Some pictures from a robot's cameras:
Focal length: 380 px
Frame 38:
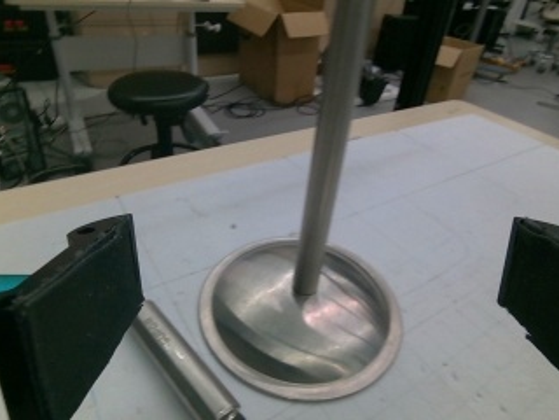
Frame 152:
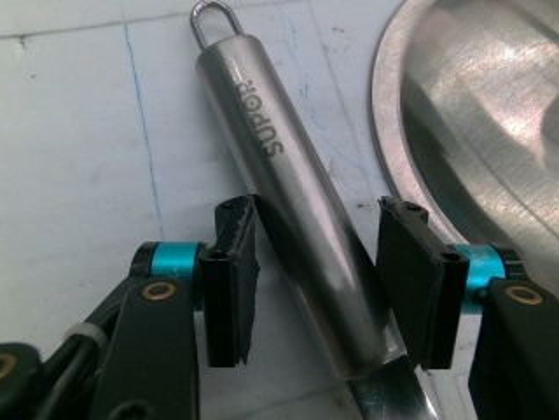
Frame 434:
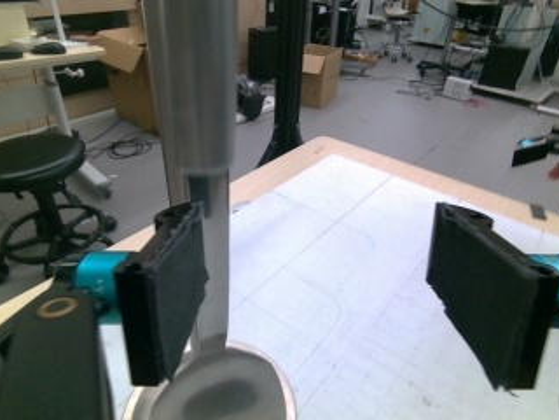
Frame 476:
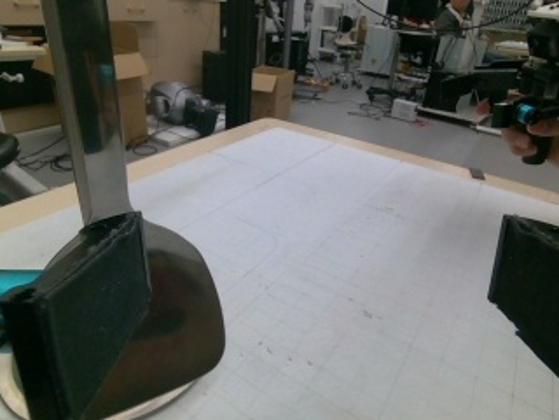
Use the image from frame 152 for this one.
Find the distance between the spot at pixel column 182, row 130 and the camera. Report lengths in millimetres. 119
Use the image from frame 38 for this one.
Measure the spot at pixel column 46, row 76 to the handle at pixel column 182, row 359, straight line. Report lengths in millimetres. 2543
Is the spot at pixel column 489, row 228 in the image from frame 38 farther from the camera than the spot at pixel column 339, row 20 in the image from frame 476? No
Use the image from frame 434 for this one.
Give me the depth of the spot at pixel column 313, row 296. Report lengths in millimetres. 444
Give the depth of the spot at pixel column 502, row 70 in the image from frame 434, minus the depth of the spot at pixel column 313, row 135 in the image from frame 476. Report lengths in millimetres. 2440
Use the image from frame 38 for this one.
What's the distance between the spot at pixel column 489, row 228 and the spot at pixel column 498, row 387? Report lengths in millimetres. 186
